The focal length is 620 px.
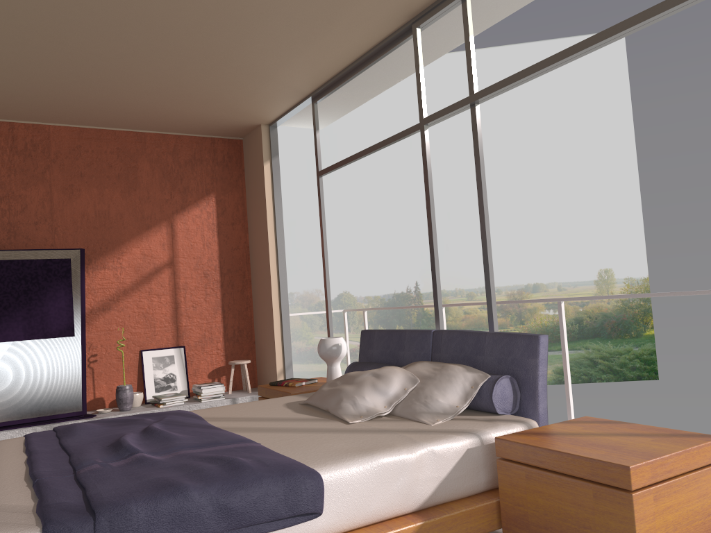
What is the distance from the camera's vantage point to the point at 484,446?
2618mm

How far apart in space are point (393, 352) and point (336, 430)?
3.95 ft

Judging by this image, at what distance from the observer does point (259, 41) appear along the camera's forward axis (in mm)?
4629

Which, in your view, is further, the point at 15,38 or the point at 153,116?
the point at 153,116

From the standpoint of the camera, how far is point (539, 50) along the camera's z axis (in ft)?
75.1

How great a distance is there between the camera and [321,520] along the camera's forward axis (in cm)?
221

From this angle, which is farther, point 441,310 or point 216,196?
point 216,196

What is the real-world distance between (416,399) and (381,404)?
194 mm

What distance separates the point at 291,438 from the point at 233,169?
4859 millimetres

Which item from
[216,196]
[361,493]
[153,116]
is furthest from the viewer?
[216,196]

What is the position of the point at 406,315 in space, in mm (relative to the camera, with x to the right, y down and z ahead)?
(1925, 1846, 23222)

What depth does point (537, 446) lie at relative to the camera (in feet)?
7.64

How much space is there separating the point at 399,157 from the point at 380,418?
21098 mm

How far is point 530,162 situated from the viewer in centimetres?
2276

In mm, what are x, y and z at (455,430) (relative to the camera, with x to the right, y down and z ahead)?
(437, 715, 2679)

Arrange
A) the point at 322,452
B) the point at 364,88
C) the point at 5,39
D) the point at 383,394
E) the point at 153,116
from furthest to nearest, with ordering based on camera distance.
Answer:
the point at 153,116 > the point at 364,88 > the point at 5,39 > the point at 383,394 > the point at 322,452

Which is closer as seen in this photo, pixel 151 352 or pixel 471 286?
pixel 151 352

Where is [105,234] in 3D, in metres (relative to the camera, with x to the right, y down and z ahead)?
(-2.57, -0.33, 6.34)

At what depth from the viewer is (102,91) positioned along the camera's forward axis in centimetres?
539

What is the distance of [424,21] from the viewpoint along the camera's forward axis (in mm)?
4322

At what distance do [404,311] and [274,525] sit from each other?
21.3 meters

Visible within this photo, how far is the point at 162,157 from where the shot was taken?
22.0 ft

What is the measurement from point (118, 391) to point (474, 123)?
4184mm
